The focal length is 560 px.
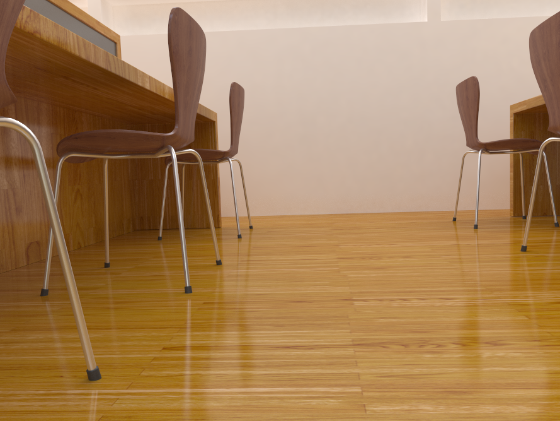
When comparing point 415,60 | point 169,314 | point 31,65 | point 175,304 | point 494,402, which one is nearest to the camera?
point 494,402

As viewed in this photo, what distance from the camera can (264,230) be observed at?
108 inches

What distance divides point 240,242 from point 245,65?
5.68 ft

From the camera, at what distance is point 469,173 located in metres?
3.60

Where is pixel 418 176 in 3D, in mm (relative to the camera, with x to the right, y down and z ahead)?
(903, -221, 3627)

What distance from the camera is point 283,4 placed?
3.83m

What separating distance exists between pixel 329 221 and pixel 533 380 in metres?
2.39

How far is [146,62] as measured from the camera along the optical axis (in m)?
3.70

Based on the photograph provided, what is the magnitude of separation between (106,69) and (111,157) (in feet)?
0.76

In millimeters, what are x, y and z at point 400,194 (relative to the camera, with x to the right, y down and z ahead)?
(787, -107, 3643)

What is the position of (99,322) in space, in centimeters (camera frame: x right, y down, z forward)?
(-35, 22, 110)

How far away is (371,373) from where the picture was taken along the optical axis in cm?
77

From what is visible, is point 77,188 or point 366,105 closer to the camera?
point 77,188

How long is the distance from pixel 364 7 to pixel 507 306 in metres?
3.10

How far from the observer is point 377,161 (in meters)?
3.64

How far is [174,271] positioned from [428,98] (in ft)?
8.10

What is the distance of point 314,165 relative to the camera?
12.0 ft

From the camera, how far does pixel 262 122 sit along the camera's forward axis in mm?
3677

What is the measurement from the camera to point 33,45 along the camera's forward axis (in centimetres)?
116

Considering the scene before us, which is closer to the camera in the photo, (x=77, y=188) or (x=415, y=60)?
(x=77, y=188)

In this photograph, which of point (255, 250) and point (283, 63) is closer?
point (255, 250)

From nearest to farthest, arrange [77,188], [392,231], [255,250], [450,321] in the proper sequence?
[450,321], [255,250], [77,188], [392,231]

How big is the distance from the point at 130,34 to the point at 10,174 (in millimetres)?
2392
